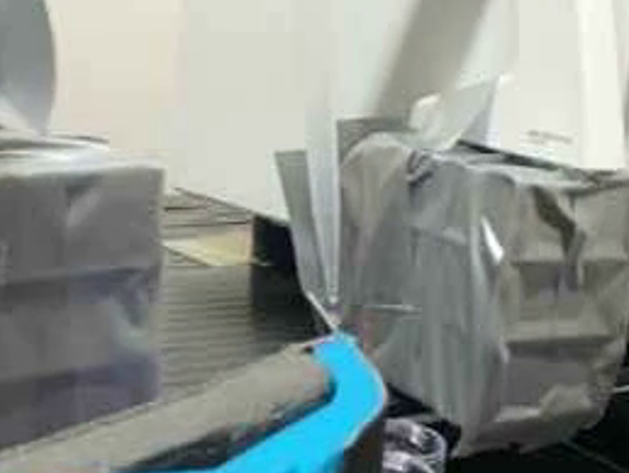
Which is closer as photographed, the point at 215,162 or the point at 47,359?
the point at 47,359

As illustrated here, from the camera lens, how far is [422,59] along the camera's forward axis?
0.58 m

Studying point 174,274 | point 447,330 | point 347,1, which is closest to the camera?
point 447,330

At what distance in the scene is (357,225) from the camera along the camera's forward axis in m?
0.54

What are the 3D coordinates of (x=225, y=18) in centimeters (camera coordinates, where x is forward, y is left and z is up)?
(70.3, 5.9, 14.5)

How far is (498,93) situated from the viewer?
1.654ft

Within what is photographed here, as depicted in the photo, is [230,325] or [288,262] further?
[288,262]

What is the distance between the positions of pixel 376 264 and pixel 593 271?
98 millimetres

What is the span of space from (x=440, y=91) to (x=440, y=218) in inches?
4.66

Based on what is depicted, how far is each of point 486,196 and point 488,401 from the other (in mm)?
87

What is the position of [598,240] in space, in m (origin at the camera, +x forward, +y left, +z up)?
(0.475, -0.122, -0.001)

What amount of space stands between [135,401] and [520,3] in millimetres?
246

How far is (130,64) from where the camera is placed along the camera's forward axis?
1.13 meters

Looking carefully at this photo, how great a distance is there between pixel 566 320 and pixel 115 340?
201 mm

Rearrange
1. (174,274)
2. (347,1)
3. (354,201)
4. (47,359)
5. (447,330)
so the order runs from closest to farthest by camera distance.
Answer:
(47,359), (447,330), (354,201), (347,1), (174,274)

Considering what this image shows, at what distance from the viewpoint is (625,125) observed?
0.51 metres

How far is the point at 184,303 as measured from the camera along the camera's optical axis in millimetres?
638

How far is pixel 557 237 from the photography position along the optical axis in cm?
46.0

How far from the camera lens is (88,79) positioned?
1114 millimetres

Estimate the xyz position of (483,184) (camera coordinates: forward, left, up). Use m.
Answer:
(0.456, -0.071, 0.022)

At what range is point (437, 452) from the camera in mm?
372

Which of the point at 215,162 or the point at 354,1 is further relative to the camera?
the point at 215,162

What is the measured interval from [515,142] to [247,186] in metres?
0.24
